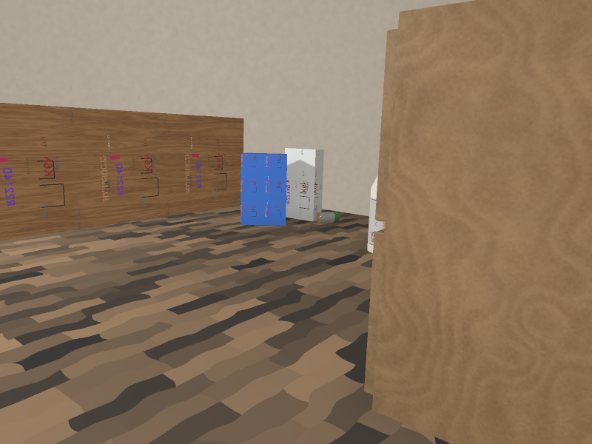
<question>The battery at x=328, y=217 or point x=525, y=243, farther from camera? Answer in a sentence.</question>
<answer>The battery at x=328, y=217 lies farther out.</answer>
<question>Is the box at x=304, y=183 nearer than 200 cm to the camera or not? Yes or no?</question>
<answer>Yes.</answer>
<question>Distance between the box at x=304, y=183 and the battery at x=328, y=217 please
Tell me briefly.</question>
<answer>About 10.3 cm apart.</answer>
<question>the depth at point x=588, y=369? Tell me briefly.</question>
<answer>24.5 cm or so.</answer>
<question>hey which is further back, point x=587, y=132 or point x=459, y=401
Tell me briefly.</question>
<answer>Point x=459, y=401, by depth.</answer>
